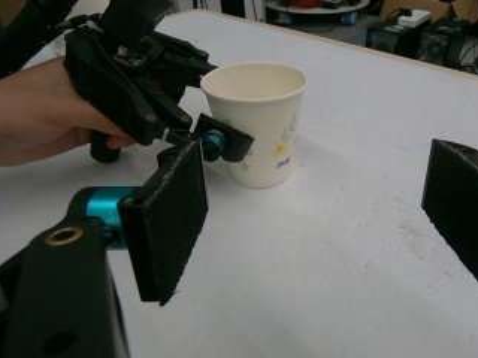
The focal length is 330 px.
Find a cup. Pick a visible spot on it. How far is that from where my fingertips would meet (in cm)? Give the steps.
Where the fingertips would meet: pixel (315, 197), depth ≈ 11.2 cm
Cup: pixel (262, 126), depth ≈ 22.0 cm
Forward = object depth - fingertip depth = 22.0 - 11.2 = 10.8 cm
Right of the fingertips ≈ -2.7 cm
Down from the fingertips ≈ -4.2 cm
Total distance = √(forward² + right² + down²) = √(10.8² + (-2.7)² + (-4.2)²) = 11.9 cm
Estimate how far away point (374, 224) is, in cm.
23.1
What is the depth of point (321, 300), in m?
0.188
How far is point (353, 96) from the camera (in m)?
0.383
